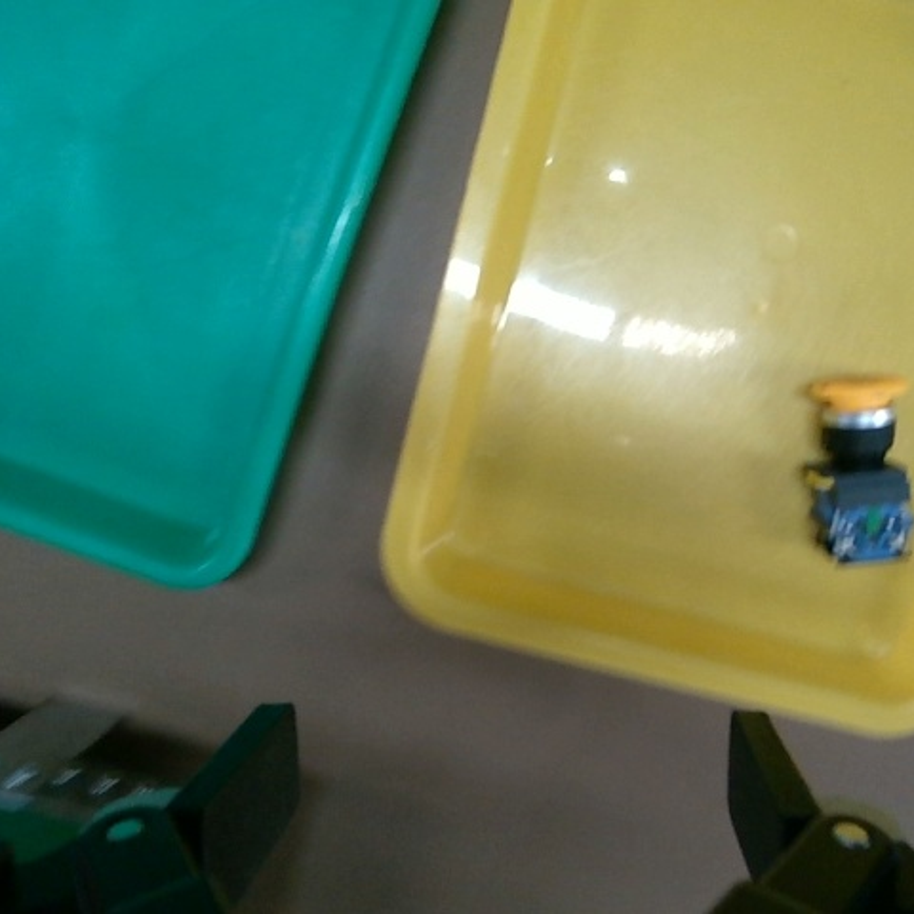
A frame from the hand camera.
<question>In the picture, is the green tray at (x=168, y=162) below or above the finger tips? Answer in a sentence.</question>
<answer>The green tray at (x=168, y=162) appears above the finger tips in the picture.</answer>
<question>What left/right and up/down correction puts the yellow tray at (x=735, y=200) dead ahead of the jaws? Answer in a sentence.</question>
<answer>I'd say 8.5 cm to the right and 15.3 cm up.</answer>
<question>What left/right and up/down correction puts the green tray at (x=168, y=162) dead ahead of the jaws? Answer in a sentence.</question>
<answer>I'd say 15.8 cm to the left and 16.8 cm up.</answer>
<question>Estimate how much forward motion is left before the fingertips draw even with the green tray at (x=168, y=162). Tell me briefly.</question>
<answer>Looks like 16.9 cm.</answer>
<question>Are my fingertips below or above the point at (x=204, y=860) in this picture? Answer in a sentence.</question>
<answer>The fingertips appear above the point at (x=204, y=860) in the picture.</answer>
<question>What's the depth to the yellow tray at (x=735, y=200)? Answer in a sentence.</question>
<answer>The depth is 31.8 cm.</answer>
